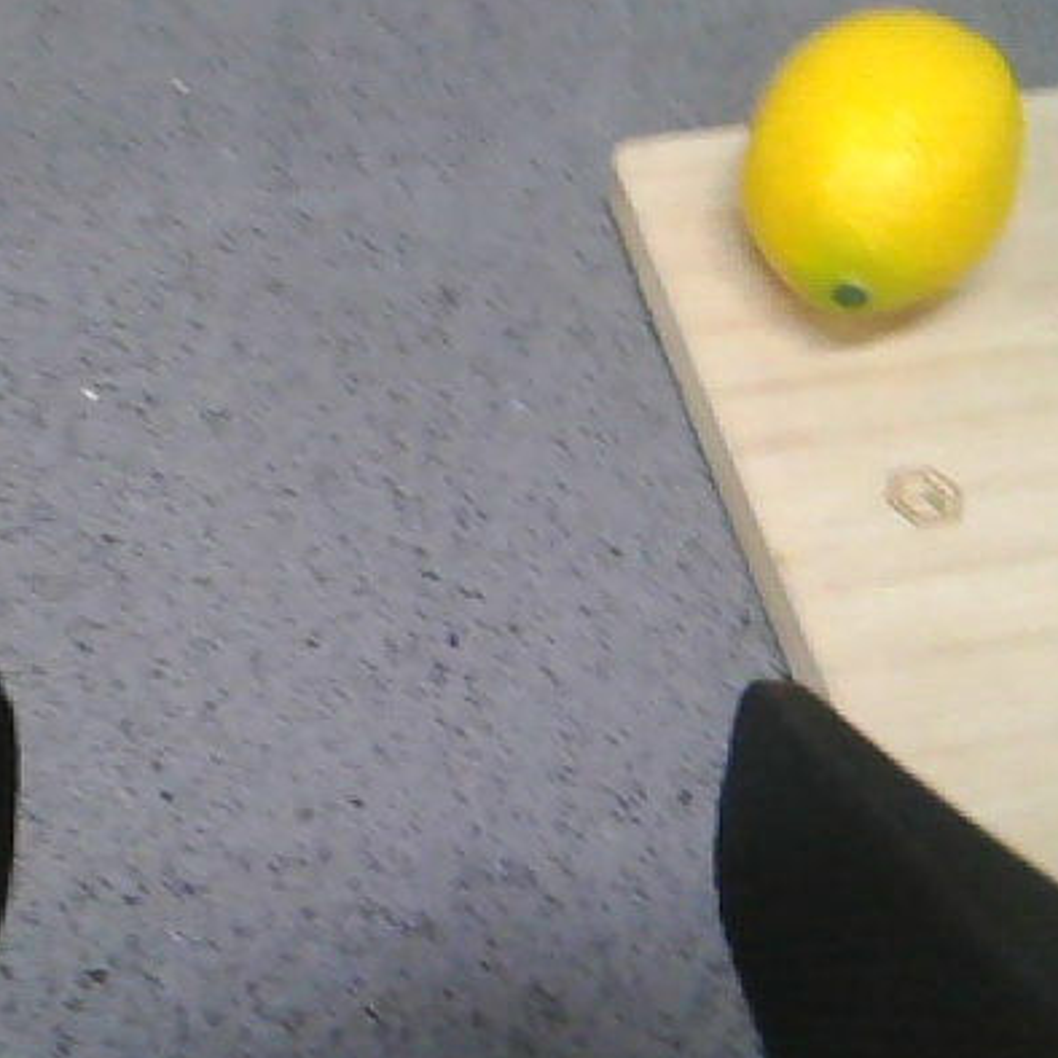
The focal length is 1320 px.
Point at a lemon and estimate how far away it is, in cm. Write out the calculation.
Position in the image: (882, 159)
Edges: (873, 312), (891, 10)
Apparent size = √((891 - 873)² + (312 - 10)²) = 303 px
Physical size ≈ 7.7 cm
Distance = focal length × physical size / apparent size = 1320 × 7.7 / 303 = 33.5 cm
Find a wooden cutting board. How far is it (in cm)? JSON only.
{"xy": [978, 490], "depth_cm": 31.5}
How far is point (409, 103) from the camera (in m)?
0.432
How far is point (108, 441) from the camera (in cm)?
34.8
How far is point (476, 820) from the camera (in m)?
0.285
